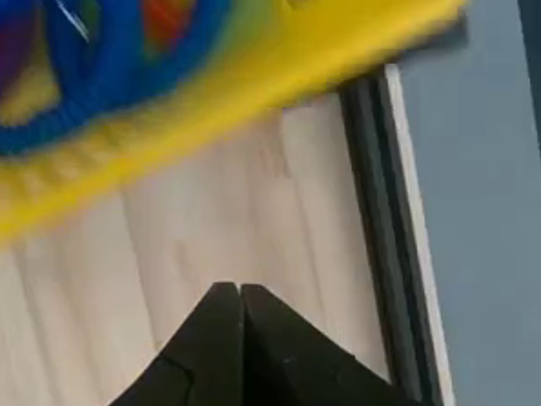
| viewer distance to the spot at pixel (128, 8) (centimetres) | 11.4 |
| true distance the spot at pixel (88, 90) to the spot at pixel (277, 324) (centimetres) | 6.4 |
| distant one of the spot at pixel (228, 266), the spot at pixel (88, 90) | spot at pixel (228, 266) |
